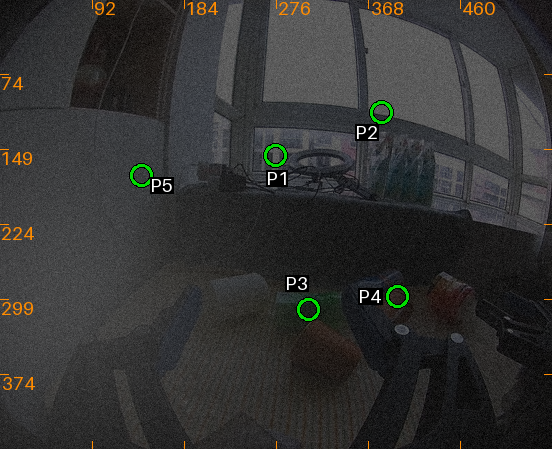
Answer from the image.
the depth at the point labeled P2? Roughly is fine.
105 cm.
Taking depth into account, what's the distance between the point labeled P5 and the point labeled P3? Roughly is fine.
46 cm.
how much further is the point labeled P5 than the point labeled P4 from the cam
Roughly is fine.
12 cm.
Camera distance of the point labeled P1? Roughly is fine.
124 cm.
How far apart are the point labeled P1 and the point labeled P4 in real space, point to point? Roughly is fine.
111 cm.
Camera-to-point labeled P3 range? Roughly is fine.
31 cm.
